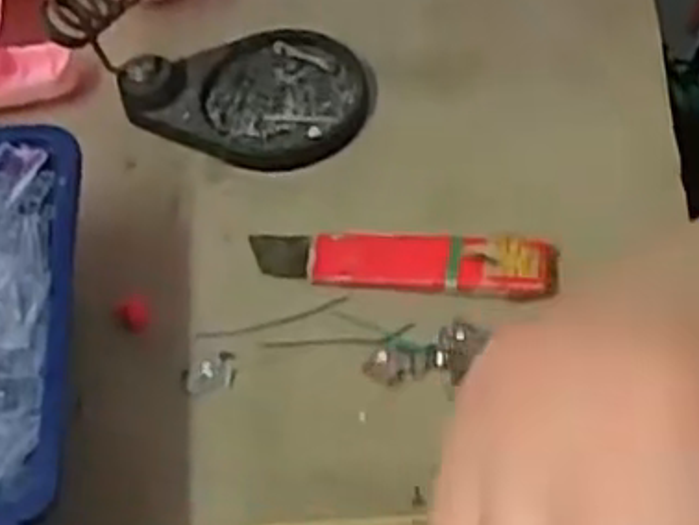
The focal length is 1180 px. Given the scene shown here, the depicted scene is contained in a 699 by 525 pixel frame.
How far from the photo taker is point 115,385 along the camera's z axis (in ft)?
1.316

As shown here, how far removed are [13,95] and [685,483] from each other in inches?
15.65

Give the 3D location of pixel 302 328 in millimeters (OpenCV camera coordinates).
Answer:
(-16, 23, 410)

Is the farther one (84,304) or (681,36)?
(681,36)

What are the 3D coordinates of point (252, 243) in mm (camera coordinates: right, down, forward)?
(-35, -7, 434)

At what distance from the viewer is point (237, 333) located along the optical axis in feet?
1.347

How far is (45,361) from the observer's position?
0.355 metres

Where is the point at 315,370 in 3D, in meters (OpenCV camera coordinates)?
(-0.011, 0.036, 0.398)

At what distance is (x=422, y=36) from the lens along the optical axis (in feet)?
1.598

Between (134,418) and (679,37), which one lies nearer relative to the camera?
(134,418)

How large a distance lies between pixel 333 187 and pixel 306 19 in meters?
0.088

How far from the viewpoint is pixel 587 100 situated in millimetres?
459

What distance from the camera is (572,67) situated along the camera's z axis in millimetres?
470

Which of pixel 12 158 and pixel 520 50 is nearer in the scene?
pixel 12 158

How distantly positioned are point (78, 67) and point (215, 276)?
115 millimetres

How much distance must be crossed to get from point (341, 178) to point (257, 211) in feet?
0.112

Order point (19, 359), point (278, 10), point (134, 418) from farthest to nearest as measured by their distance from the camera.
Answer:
point (278, 10)
point (134, 418)
point (19, 359)

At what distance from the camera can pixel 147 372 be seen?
0.403 meters

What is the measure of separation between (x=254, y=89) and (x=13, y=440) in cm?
18.2

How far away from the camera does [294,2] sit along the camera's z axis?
0.507 meters

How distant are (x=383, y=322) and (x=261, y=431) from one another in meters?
0.056

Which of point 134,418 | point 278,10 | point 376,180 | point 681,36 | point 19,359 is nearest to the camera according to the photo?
point 19,359

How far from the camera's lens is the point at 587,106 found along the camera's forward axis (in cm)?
45.7
